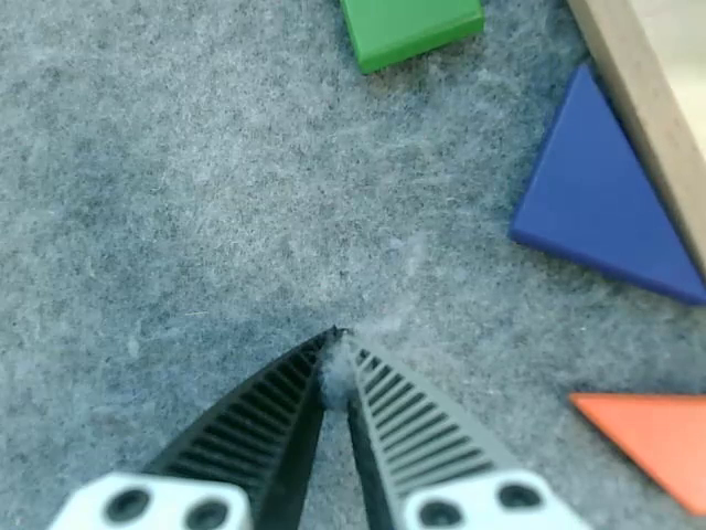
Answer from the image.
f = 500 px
Q1. the depth at point (341, 455) in metres?
A1. 0.132 metres

Q2. Looking at this photo, what's the depth of point (178, 75) in metres?
A2. 0.152 metres

Q3. Give the depth of point (346, 301) relative to the camera. In metres, please.
A3. 0.135 metres

